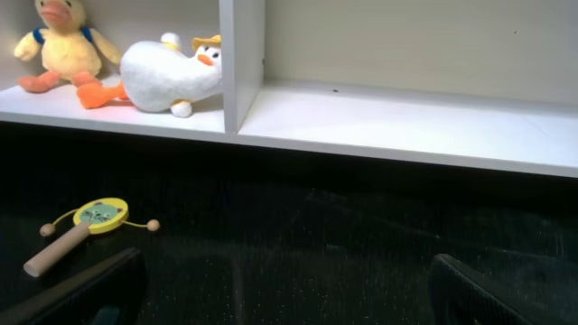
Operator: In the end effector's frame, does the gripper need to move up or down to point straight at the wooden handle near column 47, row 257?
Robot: down
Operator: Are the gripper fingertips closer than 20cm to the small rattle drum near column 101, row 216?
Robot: no
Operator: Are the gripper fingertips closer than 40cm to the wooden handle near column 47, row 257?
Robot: yes
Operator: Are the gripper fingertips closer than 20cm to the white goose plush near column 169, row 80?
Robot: no
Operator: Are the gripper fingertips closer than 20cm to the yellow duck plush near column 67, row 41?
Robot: no
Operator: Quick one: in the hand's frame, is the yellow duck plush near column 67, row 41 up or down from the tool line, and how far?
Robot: up: 3.6cm
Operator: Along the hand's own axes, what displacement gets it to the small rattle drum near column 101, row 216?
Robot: left: 19.6cm, down: 11.7cm, forward: 16.7cm
